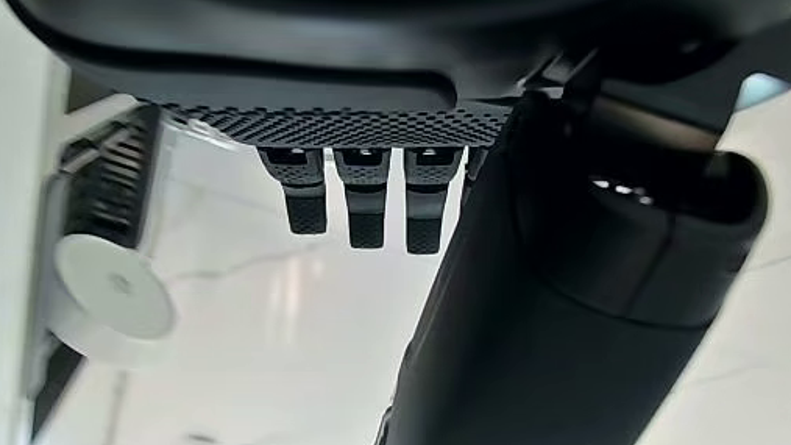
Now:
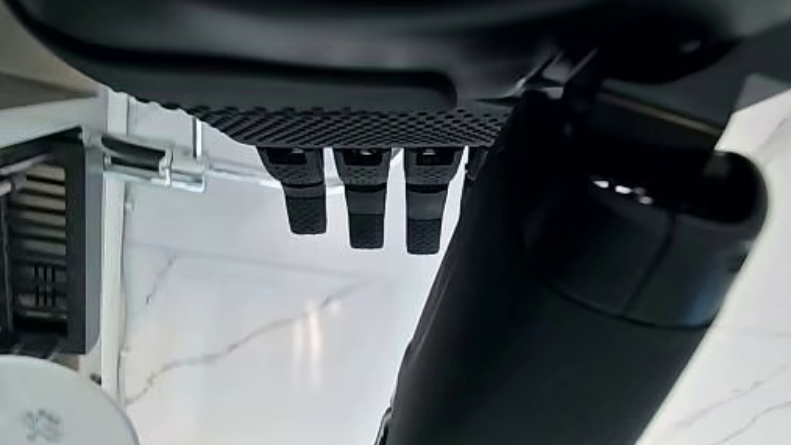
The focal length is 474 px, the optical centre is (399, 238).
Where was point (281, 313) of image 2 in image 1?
[273, 249]
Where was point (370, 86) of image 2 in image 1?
on the gripper
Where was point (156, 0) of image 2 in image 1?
on the gripper
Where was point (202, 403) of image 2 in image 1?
[203, 309]
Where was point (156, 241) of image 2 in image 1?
[189, 180]
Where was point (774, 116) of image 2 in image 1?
hidden
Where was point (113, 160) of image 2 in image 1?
[175, 119]
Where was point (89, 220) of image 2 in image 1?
[154, 158]
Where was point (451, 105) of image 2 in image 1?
on the gripper
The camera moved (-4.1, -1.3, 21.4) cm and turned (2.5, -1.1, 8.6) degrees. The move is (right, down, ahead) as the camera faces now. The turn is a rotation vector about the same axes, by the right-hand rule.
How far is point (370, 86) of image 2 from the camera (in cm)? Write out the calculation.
Match in image 1: it moves with the camera, so can't triangulate
Depth by eye ≈ 6.5 cm
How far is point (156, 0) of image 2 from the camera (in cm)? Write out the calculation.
Match in image 1: it moves with the camera, so can't triangulate
Depth by eye ≈ 5.2 cm
